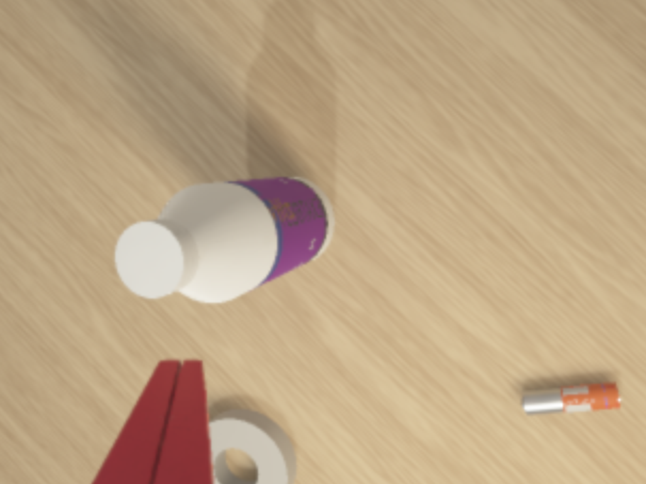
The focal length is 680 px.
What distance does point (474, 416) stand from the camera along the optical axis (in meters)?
0.41

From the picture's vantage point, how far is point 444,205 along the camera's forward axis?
0.40m

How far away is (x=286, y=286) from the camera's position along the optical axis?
433 mm

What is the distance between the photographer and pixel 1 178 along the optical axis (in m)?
0.48

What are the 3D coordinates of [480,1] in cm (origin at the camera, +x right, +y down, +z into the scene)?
(8.5, -13.1, 38.2)

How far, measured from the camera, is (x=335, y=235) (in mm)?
420

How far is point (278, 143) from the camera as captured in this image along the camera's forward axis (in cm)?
42.3

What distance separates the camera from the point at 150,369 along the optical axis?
0.47 m

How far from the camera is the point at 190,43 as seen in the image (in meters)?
0.43
